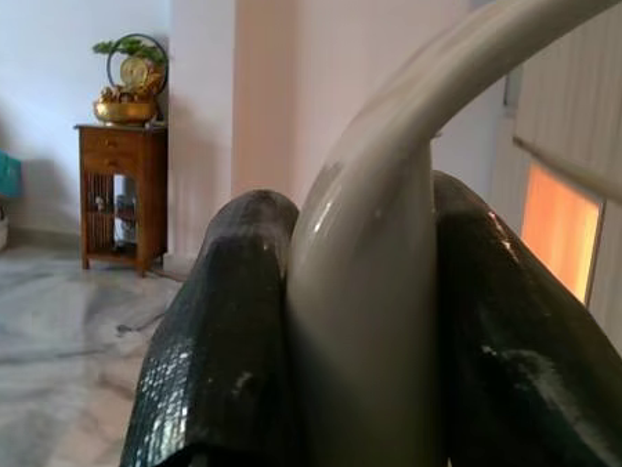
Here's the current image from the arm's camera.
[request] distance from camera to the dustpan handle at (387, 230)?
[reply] 6.2 cm
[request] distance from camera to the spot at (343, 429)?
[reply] 6.8 cm
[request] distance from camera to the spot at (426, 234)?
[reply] 6.5 cm
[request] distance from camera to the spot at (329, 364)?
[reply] 6.6 cm
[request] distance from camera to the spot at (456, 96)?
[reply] 6.2 cm
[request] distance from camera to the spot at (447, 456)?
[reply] 7.0 cm
